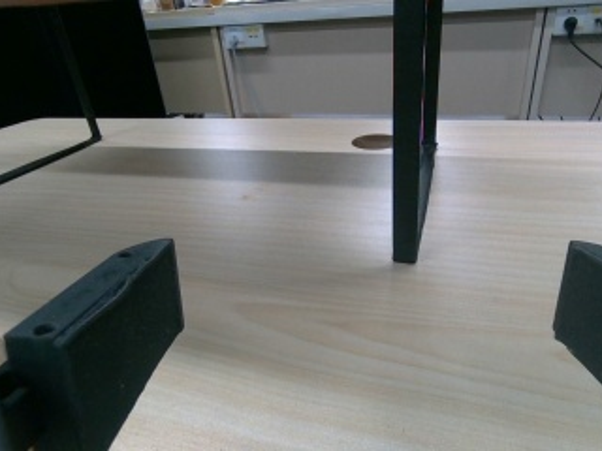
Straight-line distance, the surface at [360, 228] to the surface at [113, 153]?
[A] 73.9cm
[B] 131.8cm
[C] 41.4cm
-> C
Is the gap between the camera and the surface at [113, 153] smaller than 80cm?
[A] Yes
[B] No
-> A
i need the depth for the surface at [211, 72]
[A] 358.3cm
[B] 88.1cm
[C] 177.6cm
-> C
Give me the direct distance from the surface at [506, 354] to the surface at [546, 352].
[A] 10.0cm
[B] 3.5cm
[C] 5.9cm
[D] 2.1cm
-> D
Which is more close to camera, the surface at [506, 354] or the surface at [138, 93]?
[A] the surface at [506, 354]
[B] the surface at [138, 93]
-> A
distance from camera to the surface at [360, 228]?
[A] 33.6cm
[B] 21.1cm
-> A
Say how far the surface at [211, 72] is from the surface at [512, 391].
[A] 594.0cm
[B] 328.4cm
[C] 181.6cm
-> C
